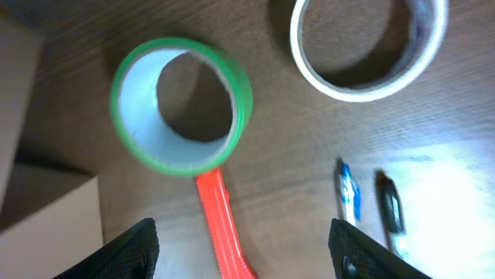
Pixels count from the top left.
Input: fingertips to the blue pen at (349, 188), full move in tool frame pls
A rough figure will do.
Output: It's 3 inches to the right, 2 inches down and 4 inches forward in the gripper's frame.
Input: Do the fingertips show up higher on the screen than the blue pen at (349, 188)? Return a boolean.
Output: False.
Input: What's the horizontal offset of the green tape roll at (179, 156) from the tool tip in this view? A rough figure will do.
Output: I'd say 2 inches to the left.
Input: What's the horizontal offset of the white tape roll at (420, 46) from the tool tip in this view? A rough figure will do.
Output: I'd say 4 inches to the right.
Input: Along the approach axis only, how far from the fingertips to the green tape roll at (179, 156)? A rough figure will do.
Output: Approximately 4 inches.
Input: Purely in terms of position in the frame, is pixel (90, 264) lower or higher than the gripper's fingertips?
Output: Pixel (90, 264) is lower in the frame.
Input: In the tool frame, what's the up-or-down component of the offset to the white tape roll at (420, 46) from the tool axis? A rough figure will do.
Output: Target offset 2 inches up.
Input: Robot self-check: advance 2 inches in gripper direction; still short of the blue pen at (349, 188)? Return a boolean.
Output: True
